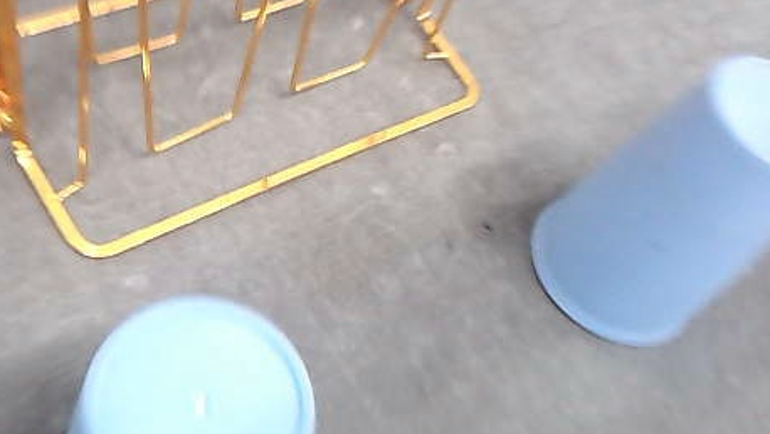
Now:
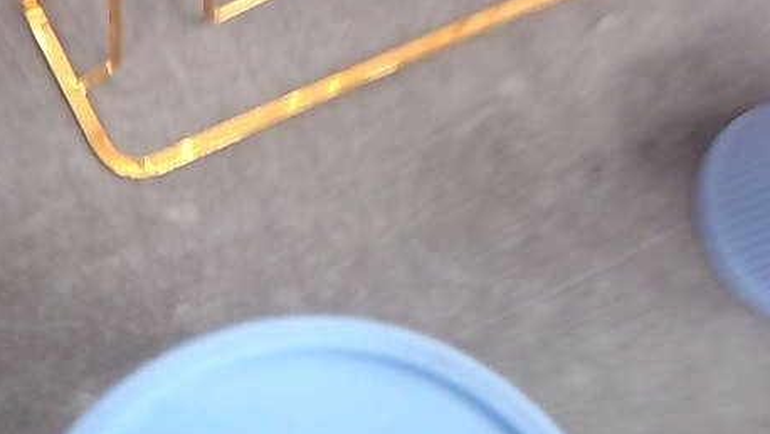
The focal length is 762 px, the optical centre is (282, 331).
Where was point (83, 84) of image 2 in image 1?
[59, 196]
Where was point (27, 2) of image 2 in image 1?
[17, 144]
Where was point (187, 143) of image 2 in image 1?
[138, 233]
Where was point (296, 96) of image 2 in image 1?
[219, 200]
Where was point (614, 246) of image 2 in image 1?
[473, 295]
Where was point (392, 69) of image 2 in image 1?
[289, 181]
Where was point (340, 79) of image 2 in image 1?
[251, 188]
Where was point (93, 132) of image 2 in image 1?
[66, 228]
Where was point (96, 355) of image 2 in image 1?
[70, 386]
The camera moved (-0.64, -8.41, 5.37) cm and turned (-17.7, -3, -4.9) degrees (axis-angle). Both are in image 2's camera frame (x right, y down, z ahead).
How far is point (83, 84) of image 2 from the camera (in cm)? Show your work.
Match in image 1: (59, 196)
Lens distortion: small
Without the rotation = (59, 196) rotated by (17.7, 3, 4.9) degrees = (103, -85)
Parallax in y = -85 - 84 = -169 px
Pixels from centre = -85 - 331 = -416 px
Depth = (focal length * move down - pixels from centre * move ahead) / parallax = (762 * (-8.41) - (-416) * 5.37) / (-169) = (-6408.42 - (-2233.92)) / (-169) = -4174.5 / (-169) = 24.7 cm
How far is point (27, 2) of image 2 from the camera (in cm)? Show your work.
Match in image 1: (17, 144)
Lens distortion: small
Without the rotation = (17, 144) rotated by (17.7, 3, 4.9) degrees = (57, -154)
Parallax in y = -154 - 2 = -156 px
Pixels from centre = -154 - 331 = -485 px
Depth = (focal length * move down - pixels from centre * move ahead) / parallax = (762 * (-8.41) - (-485) * 5.37) / (-156) = (-6408.42 - (-2604.45)) / (-156) = -3803.97 / (-156) = 24.4 cm
